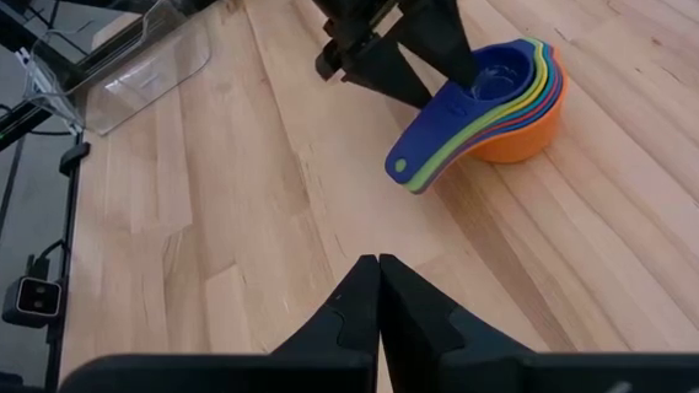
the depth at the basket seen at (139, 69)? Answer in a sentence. The camera's distance to the basket seen at (139, 69) comes out to 66.0 centimetres.
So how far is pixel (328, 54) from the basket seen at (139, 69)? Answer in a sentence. The Euclidean distance from pixel (328, 54) to the basket seen at (139, 69) measures 47.6 centimetres.
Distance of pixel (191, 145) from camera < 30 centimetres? no
